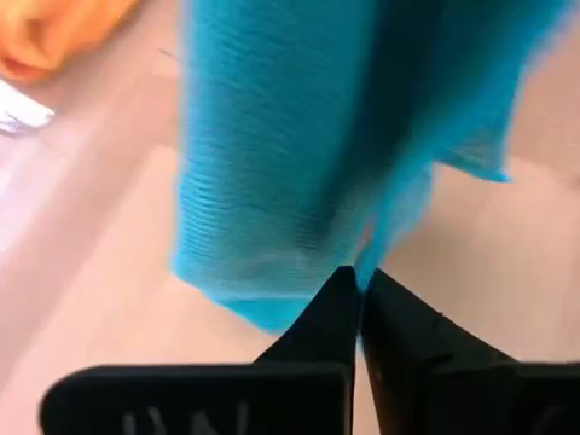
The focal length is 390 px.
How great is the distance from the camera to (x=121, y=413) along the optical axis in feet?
0.122

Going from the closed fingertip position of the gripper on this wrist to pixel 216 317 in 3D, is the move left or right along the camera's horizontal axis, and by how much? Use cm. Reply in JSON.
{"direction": "left", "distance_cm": 5.4}

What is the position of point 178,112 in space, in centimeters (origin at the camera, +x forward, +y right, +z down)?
(25.4, -7.0, -6.6)

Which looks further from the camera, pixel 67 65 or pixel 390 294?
pixel 67 65

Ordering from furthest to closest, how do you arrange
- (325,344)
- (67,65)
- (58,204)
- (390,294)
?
(67,65), (58,204), (390,294), (325,344)

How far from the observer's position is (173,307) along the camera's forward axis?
0.200 m

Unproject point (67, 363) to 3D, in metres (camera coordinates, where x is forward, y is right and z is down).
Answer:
(0.198, -0.109, 0.072)

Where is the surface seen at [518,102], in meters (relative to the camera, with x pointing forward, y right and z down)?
(0.214, 0.131, -0.066)

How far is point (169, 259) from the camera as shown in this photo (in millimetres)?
212

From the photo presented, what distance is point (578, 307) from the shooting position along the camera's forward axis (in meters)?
0.165

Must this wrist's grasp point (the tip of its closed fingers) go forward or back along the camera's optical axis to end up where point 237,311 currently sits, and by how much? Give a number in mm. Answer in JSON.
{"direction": "forward", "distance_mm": 79}

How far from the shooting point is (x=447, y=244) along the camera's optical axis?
7.40 inches

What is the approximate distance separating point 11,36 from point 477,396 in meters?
0.323

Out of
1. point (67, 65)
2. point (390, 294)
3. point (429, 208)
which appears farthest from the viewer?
point (67, 65)

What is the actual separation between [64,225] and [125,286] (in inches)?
2.29

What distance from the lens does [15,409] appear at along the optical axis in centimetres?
19.3

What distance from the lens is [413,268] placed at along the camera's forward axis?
0.186 meters

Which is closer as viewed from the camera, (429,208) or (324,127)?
(324,127)

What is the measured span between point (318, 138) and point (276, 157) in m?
0.012

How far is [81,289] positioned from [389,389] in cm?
19.2

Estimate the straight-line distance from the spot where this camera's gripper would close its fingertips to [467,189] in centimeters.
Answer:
12.2

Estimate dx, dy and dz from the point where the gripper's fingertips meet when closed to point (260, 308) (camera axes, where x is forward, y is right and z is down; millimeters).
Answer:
(71, -31, 21)

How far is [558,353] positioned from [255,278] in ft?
0.447

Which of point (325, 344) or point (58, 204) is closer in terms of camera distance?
point (325, 344)

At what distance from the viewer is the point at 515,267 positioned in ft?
0.582

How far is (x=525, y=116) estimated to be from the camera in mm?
210

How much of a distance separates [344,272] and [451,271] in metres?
0.105
